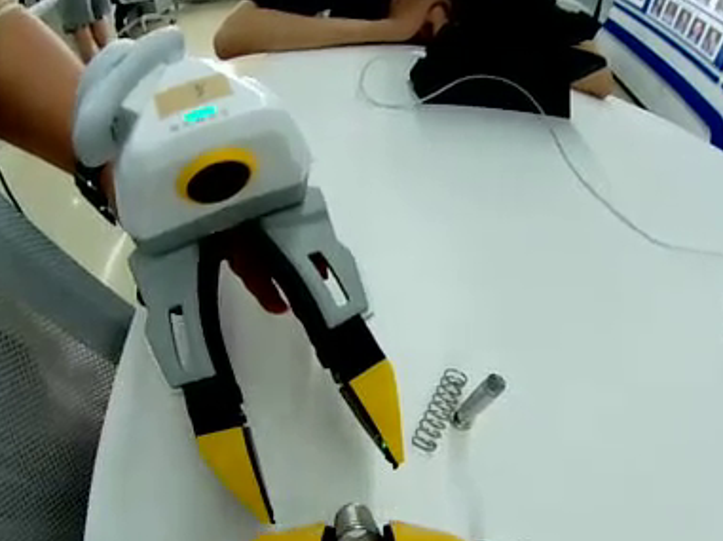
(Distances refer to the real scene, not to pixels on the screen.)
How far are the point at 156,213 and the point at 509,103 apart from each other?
19.04 inches

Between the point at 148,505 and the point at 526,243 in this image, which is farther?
the point at 526,243

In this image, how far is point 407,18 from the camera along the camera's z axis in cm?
56.2

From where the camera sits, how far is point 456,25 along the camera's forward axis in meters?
0.383

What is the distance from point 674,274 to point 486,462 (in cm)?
30.4

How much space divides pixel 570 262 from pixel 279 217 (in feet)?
0.854

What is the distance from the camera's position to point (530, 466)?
211 mm

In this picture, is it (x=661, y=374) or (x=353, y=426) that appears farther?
(x=661, y=374)

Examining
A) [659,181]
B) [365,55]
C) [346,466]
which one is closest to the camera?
[346,466]

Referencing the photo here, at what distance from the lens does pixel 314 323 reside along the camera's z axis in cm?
17.3

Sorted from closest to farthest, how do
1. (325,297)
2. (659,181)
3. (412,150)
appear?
(325,297) < (412,150) < (659,181)

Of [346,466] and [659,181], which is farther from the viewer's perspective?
[659,181]

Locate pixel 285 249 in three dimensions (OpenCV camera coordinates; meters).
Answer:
(-0.032, -0.009, 0.170)

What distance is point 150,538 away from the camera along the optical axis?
0.549 ft

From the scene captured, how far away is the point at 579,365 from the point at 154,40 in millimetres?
313

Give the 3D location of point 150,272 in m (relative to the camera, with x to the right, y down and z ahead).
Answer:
(-0.089, -0.002, 0.154)

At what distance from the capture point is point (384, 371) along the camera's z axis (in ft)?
0.542

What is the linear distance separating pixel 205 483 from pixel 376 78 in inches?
19.61

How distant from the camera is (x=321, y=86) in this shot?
472 millimetres

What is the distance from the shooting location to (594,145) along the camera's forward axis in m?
0.459

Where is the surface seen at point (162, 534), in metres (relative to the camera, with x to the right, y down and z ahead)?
(-0.115, 0.145, 0.170)

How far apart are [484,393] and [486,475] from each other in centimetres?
6.4

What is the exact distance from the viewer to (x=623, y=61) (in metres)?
2.534
